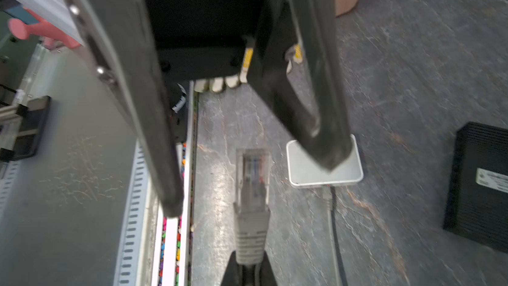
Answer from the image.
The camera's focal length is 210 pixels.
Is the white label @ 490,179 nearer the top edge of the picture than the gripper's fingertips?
yes

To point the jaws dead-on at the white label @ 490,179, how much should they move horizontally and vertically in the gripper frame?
30.3 centimetres right; 6.2 centimetres down

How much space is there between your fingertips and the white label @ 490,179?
roughly 34.0 centimetres

